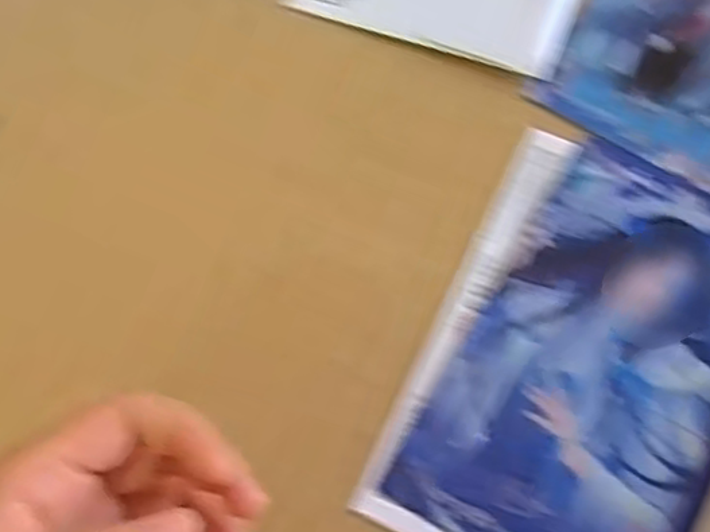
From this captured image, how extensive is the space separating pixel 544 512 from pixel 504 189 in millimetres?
132

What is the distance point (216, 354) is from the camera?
0.351 m

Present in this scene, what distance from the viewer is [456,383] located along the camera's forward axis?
1.107 feet

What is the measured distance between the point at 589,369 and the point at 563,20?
0.166 meters

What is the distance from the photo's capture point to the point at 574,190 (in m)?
0.364

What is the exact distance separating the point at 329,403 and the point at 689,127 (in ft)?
0.640

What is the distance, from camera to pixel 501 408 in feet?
1.088

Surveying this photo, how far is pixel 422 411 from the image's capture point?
335mm

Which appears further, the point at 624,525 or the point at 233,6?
the point at 233,6

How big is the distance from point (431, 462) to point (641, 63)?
0.202 meters

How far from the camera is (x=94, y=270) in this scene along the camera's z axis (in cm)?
36.8

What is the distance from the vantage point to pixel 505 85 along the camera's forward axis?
38.7cm

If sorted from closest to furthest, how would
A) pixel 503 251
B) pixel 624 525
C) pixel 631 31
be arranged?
pixel 624 525
pixel 503 251
pixel 631 31

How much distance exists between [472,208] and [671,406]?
0.113m

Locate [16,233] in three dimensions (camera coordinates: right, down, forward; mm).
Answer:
(-134, -14, 379)

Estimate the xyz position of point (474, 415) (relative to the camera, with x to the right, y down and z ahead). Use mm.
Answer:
(46, 56, 332)

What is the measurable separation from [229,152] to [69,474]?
154 millimetres

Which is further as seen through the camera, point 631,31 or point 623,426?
point 631,31

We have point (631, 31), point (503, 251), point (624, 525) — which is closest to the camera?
point (624, 525)

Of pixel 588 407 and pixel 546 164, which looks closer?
pixel 588 407

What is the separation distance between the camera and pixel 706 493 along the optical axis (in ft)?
1.022

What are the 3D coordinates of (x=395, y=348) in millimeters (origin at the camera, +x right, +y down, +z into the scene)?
(16, 32, 345)

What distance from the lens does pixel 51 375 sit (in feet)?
1.165
